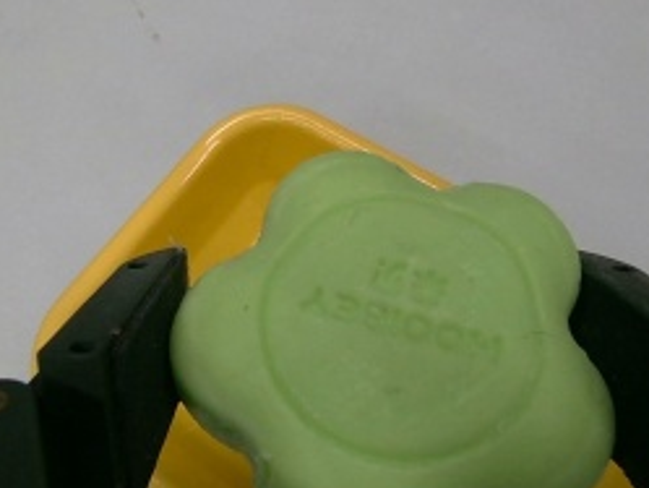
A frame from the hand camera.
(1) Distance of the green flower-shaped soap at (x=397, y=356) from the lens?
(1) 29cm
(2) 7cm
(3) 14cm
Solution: 2
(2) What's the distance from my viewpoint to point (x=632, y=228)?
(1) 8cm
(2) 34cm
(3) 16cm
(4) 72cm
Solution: 3
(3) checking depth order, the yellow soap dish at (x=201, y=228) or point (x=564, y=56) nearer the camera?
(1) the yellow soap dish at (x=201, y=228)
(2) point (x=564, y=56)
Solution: 1
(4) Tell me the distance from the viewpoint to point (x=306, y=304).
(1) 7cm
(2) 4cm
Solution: 1
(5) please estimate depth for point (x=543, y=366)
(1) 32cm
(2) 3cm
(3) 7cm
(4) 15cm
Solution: 3
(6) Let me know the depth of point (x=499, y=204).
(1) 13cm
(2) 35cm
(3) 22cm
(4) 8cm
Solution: 4
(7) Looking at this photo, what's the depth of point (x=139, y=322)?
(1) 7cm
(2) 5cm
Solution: 1
